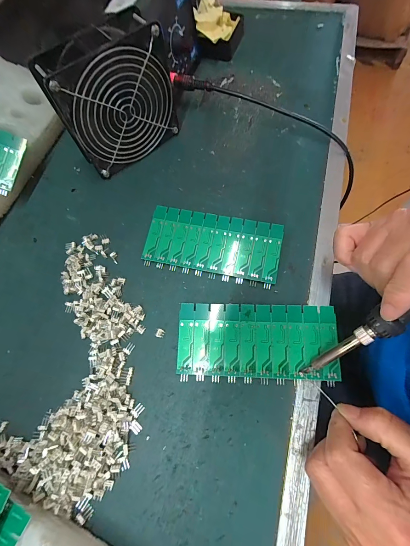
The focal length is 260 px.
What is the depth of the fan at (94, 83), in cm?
28.7
